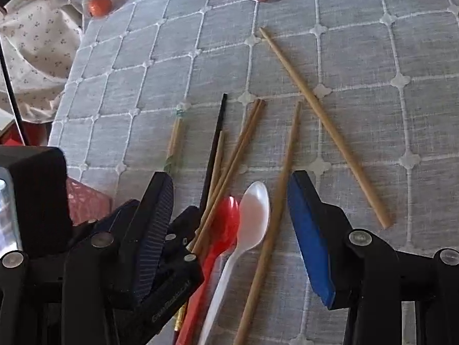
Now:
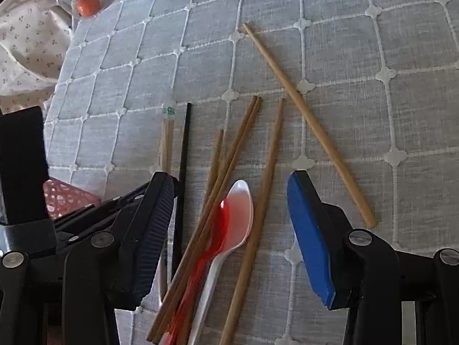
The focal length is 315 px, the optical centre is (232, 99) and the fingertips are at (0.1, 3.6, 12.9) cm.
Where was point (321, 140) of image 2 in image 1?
[338, 143]
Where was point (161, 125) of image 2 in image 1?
[175, 126]
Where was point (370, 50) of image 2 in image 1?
[384, 56]
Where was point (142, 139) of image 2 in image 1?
[156, 139]
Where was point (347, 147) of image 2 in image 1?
[362, 151]
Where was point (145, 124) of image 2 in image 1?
[159, 124]
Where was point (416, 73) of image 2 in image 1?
[430, 80]
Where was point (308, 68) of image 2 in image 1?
[324, 73]
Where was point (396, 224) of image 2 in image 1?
[409, 226]
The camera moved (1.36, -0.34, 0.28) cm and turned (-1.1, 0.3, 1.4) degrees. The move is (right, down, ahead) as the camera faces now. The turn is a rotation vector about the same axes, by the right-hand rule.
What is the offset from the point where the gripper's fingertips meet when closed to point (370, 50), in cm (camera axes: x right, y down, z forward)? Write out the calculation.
In image 1: (384, 56)
Lens distortion: too large to triangulate
Depth by eye: about 25.2 cm
Right of the camera: about 12.0 cm
Down from the camera: about -4.3 cm
From the fingertips = (right, down, depth) - fingertips = (12.0, -4.3, 25.2) - (0.1, 3.6, 12.9) = (11.9, -7.9, 12.3) cm
Between the fingers? no
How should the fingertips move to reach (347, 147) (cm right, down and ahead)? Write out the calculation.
In image 1: (362, 151)
Lens distortion: too large to triangulate
Depth by eye: about 22.5 cm
Right of the camera: about 8.7 cm
Down from the camera: about 3.6 cm
From the fingertips = (right, down, depth) - fingertips = (8.7, 3.6, 22.5) - (0.1, 3.6, 12.9) = (8.6, 0.0, 9.6) cm
Between the fingers? no
